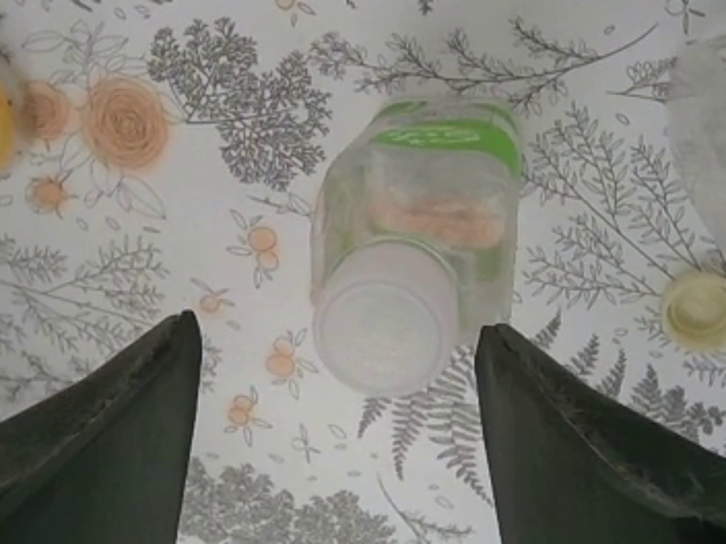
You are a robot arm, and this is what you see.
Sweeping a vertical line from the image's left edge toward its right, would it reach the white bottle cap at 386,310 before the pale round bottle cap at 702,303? yes
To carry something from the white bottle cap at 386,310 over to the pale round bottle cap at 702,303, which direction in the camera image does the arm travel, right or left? right
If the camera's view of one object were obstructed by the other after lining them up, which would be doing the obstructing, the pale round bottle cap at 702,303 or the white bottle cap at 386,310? the white bottle cap
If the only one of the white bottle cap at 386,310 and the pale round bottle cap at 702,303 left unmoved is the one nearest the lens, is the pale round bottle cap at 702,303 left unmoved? no
